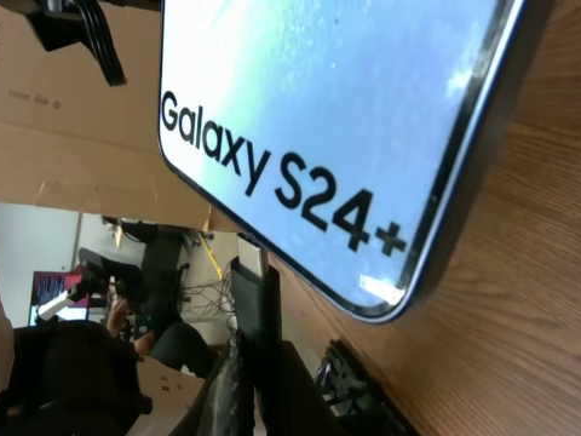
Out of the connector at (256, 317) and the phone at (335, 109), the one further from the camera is the connector.
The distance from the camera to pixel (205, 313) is 3341 millimetres.
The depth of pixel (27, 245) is 3336 millimetres.
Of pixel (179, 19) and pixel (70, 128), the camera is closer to pixel (179, 19).
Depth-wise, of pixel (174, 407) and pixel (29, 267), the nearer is pixel (174, 407).
